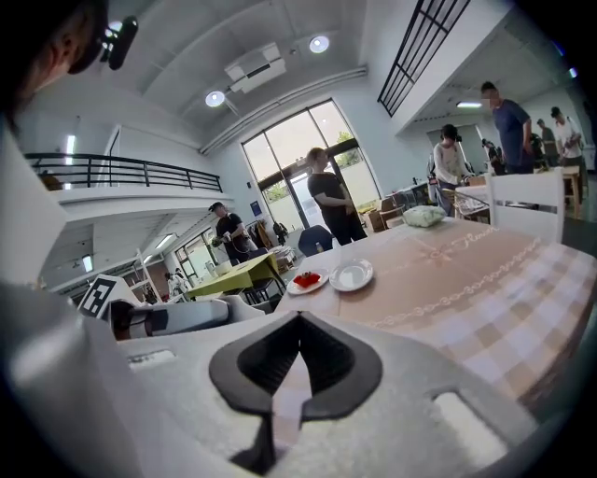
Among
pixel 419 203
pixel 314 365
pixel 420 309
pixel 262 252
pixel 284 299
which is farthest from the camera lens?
pixel 419 203

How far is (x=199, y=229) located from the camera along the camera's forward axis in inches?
178.81

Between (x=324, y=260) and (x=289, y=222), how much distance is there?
3.792 meters

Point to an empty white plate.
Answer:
(352,274)

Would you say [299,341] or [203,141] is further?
[203,141]

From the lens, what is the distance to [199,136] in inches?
140.80

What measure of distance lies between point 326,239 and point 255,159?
13.408 feet

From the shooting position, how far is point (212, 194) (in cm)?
366.3

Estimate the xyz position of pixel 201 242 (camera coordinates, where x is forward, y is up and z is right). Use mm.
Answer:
(4824, -141, -3894)

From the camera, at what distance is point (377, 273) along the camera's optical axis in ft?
1.098

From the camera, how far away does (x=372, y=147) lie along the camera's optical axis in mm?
3487

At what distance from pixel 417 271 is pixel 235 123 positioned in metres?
5.359

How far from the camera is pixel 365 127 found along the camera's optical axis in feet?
11.180

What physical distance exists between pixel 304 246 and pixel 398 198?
113.02 inches

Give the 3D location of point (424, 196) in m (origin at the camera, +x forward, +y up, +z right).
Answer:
(2.379, 0.908, 2.674)

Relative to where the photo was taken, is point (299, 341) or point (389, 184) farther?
point (389, 184)

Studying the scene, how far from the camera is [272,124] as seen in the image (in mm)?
3983

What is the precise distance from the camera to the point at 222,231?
2155 millimetres
